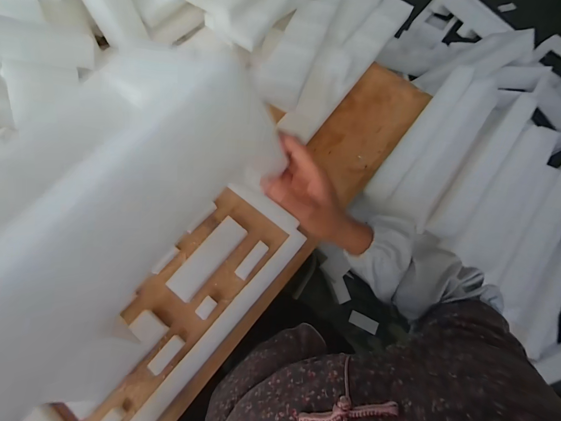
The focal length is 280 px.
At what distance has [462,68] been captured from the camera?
74.9cm

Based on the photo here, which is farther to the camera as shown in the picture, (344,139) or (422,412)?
(344,139)

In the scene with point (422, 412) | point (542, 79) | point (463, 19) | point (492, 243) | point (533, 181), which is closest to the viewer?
point (422, 412)

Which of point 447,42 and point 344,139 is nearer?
point 344,139

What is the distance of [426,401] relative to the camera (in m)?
0.19

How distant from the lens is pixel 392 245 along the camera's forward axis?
32.3 cm

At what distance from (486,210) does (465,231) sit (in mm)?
75

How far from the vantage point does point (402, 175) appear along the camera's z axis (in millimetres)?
644

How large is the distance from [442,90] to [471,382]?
749 mm

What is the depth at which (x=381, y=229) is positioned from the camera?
1.086 ft

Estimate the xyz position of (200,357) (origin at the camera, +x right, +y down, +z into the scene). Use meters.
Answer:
(-0.137, 0.252, 0.483)

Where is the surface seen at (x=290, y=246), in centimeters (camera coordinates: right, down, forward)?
(1.9, 7.2, 55.1)

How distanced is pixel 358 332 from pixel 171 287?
0.87 metres

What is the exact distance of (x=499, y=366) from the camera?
0.21 m

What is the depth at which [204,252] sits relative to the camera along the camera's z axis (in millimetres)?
538

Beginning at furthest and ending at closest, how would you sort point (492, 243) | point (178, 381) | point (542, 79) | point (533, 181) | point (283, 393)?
1. point (542, 79)
2. point (533, 181)
3. point (492, 243)
4. point (178, 381)
5. point (283, 393)

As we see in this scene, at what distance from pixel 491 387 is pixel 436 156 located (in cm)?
57.7

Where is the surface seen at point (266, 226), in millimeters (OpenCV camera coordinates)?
(-30, 32, 565)

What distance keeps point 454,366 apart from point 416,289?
0.370ft

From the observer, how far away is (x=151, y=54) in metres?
0.52

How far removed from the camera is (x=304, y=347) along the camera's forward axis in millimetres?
460

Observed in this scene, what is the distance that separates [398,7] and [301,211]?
0.78m

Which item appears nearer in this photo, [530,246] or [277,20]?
[277,20]
